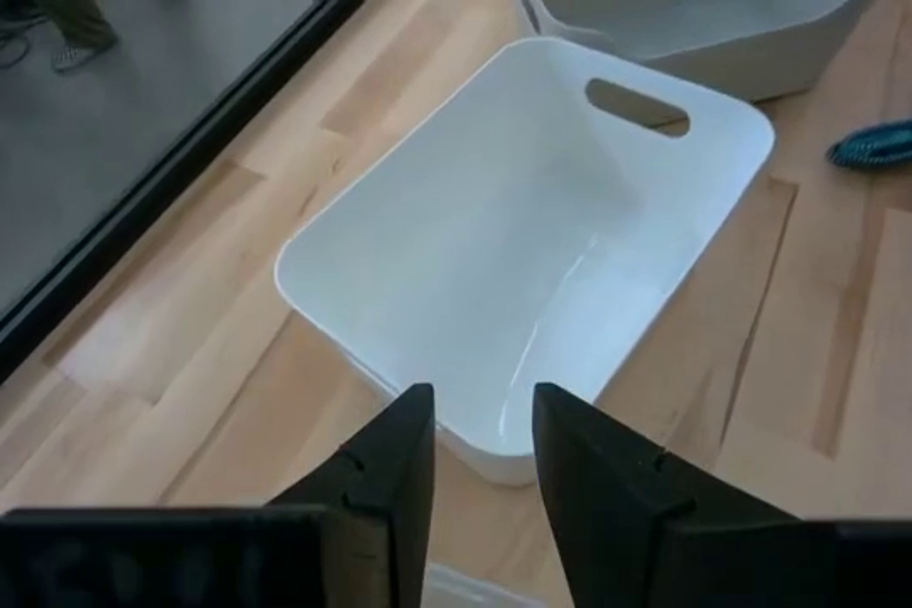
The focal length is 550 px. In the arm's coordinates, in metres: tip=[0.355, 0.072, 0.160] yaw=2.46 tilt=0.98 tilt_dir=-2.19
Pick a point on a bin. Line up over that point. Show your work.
Bin: pixel (539, 269)
Spot straight below the gripper: (493, 570)
Error right in the image ≈ 0.036 m
Error up in the image ≈ 0.150 m
Image right, in the arm's axes = (cos(yaw), sin(yaw)) = (cos(2.46), sin(2.46)) = (-0.777, 0.630)
Image up, in the arm's axes = (-sin(yaw), cos(yaw)) = (-0.630, -0.777)
Move = error right * image right + error up * image up = 0.036 * (-0.777, 0.630) + 0.150 * (-0.630, -0.777) = (-0.122, -0.094) m
Goal = tip + move = (0.355, 0.072) + (-0.122, -0.094) = (0.233, -0.022) m
Length of the move = sqrt((-0.122)^2 + (-0.094)^2) = 0.154 m
Lined up to begin with (within 0.02 m)? 0.154 >= 0.02, so no
